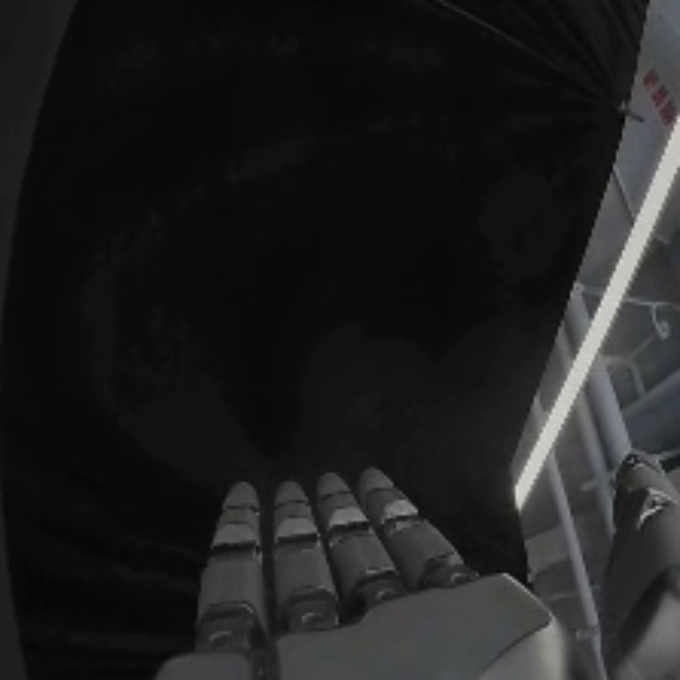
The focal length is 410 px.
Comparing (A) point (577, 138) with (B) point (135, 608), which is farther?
(A) point (577, 138)

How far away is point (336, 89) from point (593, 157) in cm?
79.2

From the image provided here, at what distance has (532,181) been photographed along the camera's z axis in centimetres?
97.9

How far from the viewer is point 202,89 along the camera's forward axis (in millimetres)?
709

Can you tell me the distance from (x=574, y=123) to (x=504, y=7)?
0.36 metres

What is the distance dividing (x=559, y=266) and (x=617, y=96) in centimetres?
48.1

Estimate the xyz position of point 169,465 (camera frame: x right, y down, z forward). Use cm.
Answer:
(-37.6, 20.7, 86.6)

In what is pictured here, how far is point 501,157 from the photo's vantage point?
36.53 inches

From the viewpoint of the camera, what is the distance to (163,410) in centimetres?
84.0

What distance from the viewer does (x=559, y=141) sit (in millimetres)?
962

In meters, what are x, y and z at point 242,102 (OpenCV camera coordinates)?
(-0.198, -0.345, 0.732)

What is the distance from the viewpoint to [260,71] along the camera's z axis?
729 mm

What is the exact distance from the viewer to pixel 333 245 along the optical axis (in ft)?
2.82

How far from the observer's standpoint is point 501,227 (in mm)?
994

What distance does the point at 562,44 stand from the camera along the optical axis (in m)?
0.85

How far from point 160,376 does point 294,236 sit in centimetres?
35.0

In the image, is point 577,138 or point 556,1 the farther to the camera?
point 577,138

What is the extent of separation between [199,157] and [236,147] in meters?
0.07

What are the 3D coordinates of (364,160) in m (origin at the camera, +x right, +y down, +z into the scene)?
(0.040, -0.299, 0.837)

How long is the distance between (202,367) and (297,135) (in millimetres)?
410

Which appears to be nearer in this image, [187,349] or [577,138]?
[187,349]
